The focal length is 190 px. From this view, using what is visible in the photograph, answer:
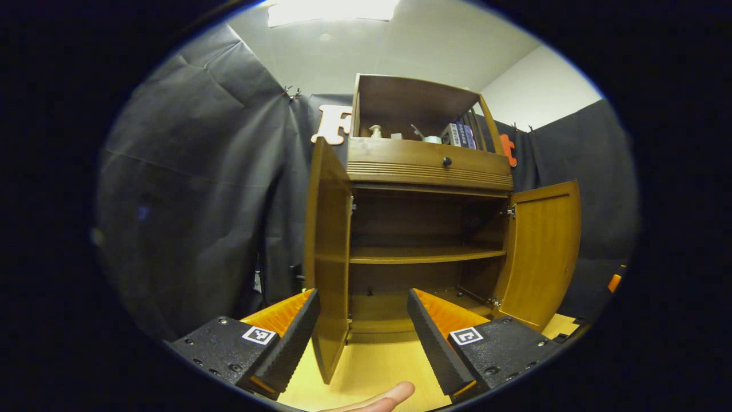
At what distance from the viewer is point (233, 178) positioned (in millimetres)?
498

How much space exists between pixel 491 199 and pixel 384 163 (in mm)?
450

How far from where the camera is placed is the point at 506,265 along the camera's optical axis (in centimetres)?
44.4

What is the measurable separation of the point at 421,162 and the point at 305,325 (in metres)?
0.479

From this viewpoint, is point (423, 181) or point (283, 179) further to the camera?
point (283, 179)

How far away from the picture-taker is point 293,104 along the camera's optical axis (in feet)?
2.787

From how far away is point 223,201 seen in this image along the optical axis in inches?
18.05

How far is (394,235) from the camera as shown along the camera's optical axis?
0.788 metres

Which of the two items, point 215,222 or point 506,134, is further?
point 506,134

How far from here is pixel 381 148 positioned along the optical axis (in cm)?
46.7

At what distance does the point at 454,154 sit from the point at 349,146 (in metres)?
0.311

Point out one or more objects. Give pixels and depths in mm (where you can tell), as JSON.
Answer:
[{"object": "double-door shoe cabinet", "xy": [426, 171], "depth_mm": 461}, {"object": "pale wooden floor", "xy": [377, 360]}]

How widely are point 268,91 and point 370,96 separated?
50.9cm

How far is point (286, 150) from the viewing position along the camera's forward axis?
784mm

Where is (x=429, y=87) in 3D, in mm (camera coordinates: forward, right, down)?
(577, 277, -586)

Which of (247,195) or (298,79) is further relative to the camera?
(298,79)

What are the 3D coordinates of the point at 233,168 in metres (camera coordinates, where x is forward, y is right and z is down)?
(0.495, -0.452, -0.159)

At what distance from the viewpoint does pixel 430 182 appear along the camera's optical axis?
456 millimetres
